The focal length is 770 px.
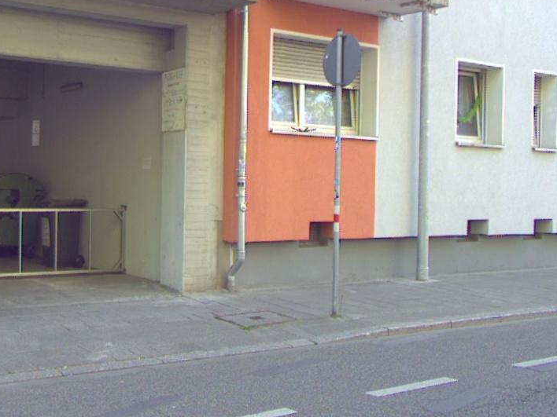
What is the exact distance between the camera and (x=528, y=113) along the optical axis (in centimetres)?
1572

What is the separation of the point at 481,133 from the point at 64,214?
737 centimetres

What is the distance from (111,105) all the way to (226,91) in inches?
87.4

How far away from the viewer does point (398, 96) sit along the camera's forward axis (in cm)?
1261

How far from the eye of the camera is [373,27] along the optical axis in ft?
40.0

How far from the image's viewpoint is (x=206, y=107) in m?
10.2

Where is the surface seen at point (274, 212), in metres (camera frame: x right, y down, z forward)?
(-0.08, 0.05, 10.93)

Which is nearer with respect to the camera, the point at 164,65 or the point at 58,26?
the point at 58,26

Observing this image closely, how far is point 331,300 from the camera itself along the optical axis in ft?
31.3

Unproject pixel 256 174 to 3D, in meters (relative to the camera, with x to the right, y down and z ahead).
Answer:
(-0.33, -0.44, 10.68)

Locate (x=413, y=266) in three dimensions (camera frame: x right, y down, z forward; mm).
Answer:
(1976, 844, 12713)

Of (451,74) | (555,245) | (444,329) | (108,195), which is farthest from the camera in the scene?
(555,245)

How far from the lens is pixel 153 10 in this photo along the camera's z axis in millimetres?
9612

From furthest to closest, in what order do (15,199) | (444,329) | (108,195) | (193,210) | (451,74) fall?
(451,74) → (15,199) → (108,195) → (193,210) → (444,329)

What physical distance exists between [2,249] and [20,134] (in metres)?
2.19

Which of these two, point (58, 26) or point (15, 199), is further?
point (15, 199)

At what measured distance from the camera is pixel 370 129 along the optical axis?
12.2 meters

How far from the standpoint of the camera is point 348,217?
471 inches

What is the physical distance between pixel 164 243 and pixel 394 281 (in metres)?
3.43

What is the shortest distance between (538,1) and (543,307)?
6.43 m

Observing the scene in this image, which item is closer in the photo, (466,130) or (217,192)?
(217,192)

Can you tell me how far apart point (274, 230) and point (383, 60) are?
3.25 metres

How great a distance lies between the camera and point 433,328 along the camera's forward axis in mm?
9000
